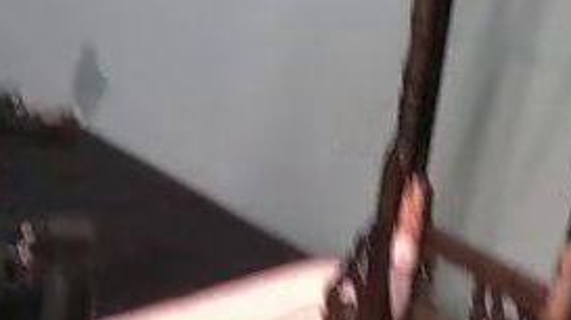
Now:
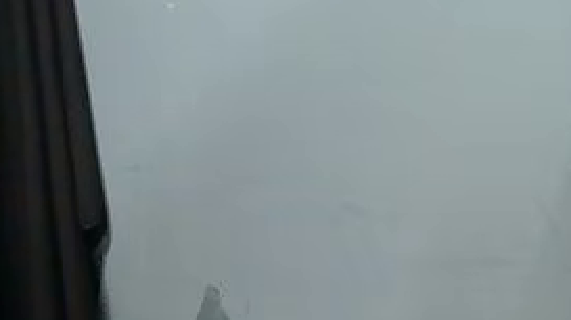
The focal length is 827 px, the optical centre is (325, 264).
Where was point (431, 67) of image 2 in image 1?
out of view
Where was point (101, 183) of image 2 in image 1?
out of view
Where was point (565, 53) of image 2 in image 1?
out of view
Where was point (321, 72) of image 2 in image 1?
out of view
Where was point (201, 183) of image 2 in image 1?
out of view
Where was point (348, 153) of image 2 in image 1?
out of view
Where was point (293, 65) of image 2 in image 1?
out of view
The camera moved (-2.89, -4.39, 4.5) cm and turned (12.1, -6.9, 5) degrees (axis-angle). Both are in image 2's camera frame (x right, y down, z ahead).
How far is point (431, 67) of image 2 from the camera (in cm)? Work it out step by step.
Same point in image 1: out of view, so can't triangulate
Depth ≈ 52.2 cm
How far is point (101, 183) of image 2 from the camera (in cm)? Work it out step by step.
Same point in image 1: out of view, so can't triangulate
Depth ≈ 91.7 cm
